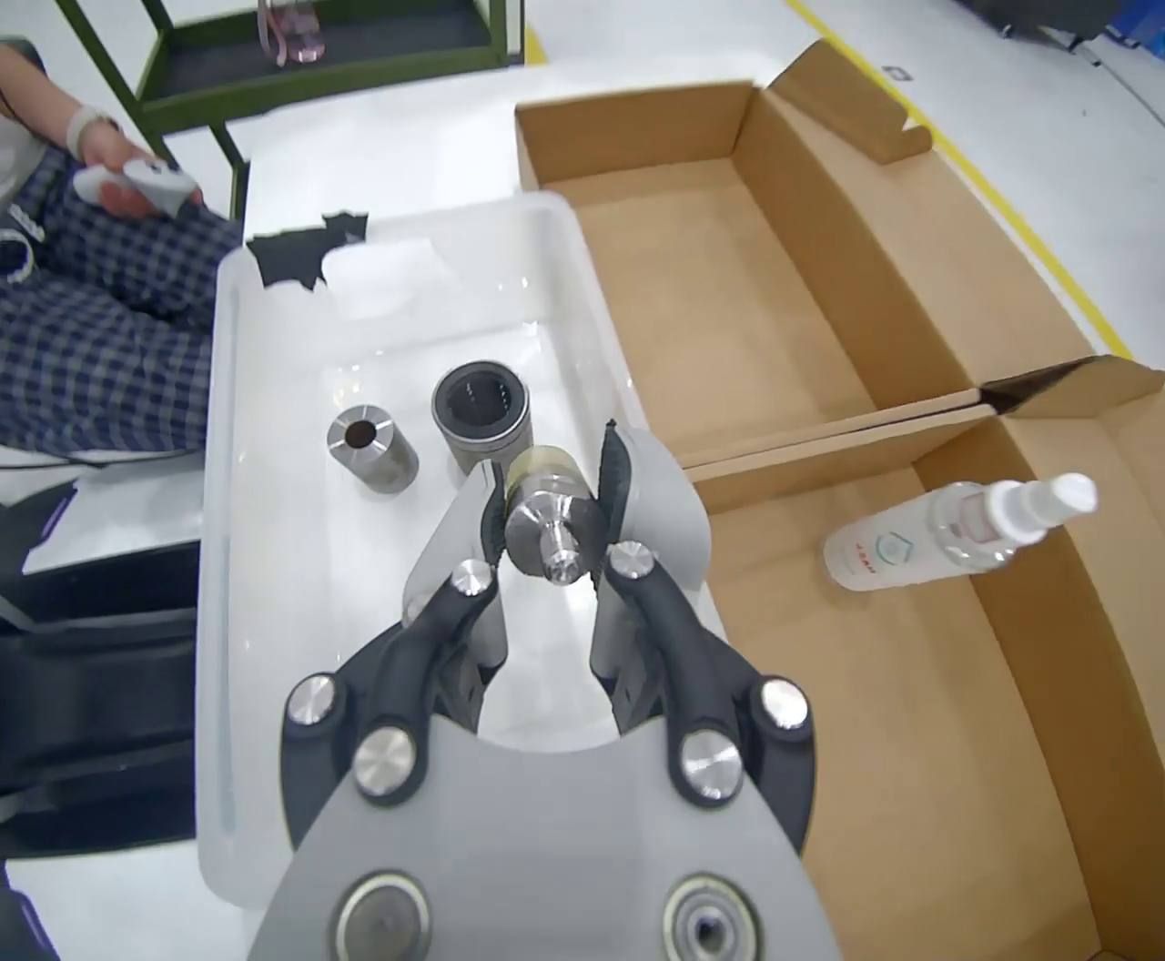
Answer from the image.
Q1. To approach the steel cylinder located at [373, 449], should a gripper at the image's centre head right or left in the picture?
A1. left

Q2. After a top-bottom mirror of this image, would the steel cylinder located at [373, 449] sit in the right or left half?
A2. left

